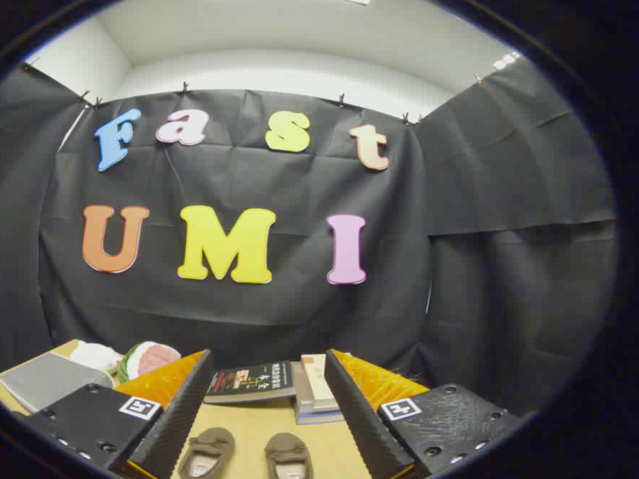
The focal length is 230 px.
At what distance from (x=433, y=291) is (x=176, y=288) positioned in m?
1.069

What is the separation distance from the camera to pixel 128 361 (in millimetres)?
352

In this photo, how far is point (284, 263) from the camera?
2.761ft

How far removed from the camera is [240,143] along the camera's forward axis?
0.852 meters

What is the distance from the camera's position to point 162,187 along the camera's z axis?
0.739m

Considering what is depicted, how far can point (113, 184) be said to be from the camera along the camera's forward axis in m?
0.668

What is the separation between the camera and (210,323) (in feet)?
2.363

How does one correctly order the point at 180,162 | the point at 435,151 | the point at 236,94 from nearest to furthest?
the point at 180,162 → the point at 236,94 → the point at 435,151

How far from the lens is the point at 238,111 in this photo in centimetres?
86.2

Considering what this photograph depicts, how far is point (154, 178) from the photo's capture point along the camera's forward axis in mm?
732

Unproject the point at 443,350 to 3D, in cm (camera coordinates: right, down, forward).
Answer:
(55.7, 52.0, 76.9)

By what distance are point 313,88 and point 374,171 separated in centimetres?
61.8

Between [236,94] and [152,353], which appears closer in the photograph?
[152,353]

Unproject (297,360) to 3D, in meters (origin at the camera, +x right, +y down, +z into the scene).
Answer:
(-0.065, 0.545, 0.797)

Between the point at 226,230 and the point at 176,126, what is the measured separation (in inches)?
24.54

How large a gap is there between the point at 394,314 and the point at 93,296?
129.5 cm

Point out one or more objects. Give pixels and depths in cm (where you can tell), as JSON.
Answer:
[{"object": "dark book", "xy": [251, 383], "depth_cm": 47.8}, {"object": "wooden table", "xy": [257, 432]}]

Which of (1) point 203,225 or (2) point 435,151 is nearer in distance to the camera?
(1) point 203,225
